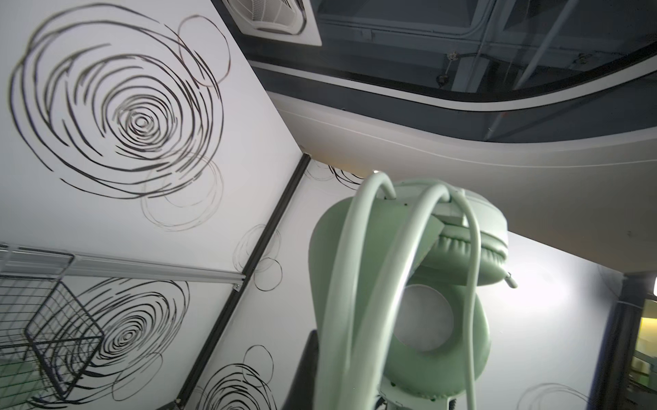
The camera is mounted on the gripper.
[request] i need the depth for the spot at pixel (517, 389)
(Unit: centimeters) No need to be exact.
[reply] Maybe 59cm.
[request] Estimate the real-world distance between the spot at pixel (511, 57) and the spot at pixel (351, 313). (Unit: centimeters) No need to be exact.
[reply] Close to 236cm.
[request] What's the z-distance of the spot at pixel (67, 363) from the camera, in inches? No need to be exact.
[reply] 19in.
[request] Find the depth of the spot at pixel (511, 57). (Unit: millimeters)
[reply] That's 1679mm.
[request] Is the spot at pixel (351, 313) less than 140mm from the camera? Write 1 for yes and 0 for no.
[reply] 1
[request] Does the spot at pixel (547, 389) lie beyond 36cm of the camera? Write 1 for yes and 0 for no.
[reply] 1
